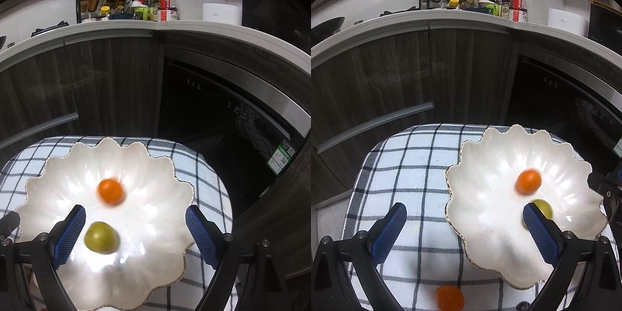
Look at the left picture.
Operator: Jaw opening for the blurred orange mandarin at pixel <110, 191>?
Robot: Approximately 4.1 centimeters.
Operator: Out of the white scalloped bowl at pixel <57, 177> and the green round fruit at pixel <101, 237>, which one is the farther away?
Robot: The white scalloped bowl.
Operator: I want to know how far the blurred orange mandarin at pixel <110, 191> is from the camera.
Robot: Approximately 24.1 centimeters.
